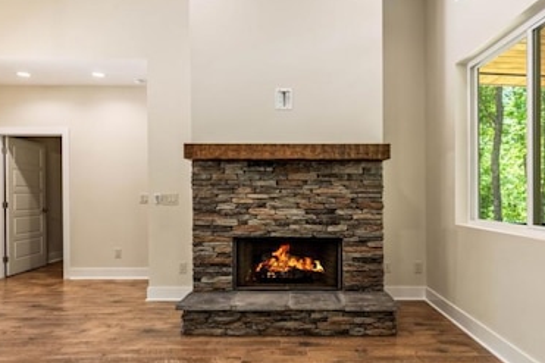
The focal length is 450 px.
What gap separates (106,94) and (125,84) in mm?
333

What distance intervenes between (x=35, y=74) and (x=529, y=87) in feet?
17.0

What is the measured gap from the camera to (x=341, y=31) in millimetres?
4011

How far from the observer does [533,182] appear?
2.84 m

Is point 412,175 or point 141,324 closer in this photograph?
point 141,324

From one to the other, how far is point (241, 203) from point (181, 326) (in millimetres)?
1131

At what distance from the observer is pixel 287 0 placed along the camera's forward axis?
4027 millimetres

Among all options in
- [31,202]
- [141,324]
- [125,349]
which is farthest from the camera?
[31,202]

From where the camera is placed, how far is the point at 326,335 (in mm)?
3399

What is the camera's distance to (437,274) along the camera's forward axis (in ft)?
14.2

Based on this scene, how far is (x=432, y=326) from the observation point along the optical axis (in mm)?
3630

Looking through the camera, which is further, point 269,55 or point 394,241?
point 394,241

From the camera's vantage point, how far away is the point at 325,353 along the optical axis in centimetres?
301

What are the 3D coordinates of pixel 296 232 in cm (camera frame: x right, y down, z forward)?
(20, 45, 388)

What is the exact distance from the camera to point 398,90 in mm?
4789

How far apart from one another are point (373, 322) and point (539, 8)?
2310 millimetres

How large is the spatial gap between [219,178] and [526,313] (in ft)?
8.04

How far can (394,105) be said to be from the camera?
15.7 ft

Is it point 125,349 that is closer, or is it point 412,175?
point 125,349

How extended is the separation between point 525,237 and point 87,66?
4.68 m

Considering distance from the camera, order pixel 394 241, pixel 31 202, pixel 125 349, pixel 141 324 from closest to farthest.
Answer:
pixel 125 349 → pixel 141 324 → pixel 394 241 → pixel 31 202

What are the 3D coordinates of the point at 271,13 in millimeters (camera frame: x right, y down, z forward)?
(-16, -1439, 4017)

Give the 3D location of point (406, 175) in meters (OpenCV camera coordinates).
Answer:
(1.38, -0.05, 4.74)
